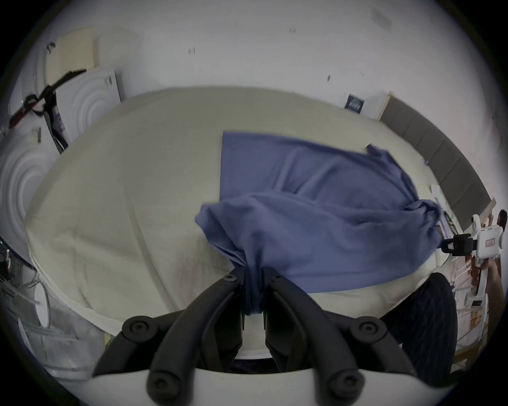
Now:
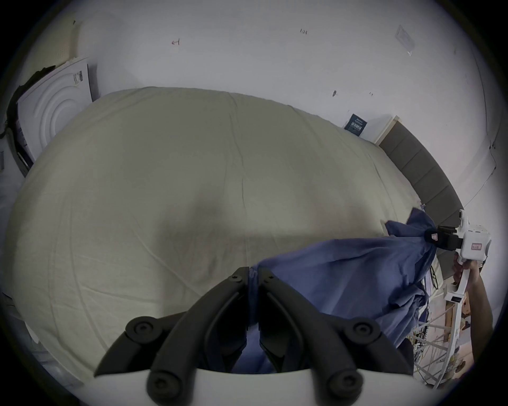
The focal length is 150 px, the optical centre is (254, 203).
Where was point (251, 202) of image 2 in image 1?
[265, 126]
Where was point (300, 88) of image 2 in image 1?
[298, 77]
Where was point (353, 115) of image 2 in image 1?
[350, 95]
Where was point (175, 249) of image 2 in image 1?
[216, 141]
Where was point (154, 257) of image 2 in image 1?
[201, 145]
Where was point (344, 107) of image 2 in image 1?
[339, 88]
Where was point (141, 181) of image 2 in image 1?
[189, 121]
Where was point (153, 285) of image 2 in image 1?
[198, 156]
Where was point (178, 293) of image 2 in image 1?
[217, 158]
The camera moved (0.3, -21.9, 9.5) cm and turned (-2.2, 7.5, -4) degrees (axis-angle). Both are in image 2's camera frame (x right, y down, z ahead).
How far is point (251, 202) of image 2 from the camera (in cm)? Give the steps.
Same point in image 1: (265, 126)
Lens distortion: too large to triangulate
Depth ≈ 27.0 cm
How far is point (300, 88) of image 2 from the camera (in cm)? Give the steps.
Same point in image 1: (298, 77)
Lens distortion: too large to triangulate
Depth ≈ 70.0 cm
